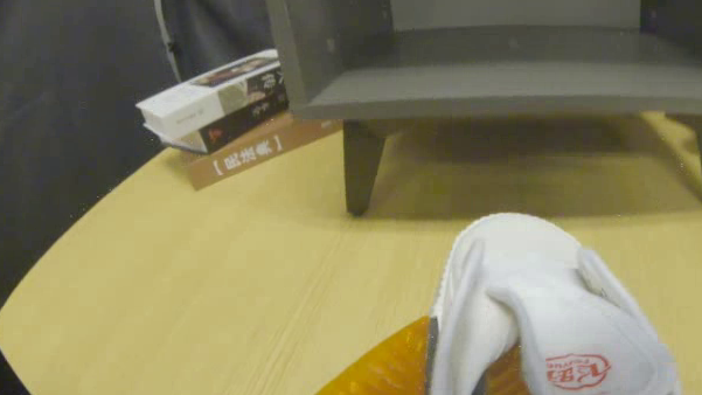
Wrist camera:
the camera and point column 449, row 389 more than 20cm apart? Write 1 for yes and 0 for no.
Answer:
0
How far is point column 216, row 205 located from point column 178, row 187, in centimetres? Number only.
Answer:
6.4
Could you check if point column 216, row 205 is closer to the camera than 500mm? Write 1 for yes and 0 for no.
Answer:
1
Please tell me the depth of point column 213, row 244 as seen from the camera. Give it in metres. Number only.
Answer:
0.232
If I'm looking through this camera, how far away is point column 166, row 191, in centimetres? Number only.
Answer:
30.4
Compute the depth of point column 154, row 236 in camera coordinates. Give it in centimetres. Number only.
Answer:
25.4
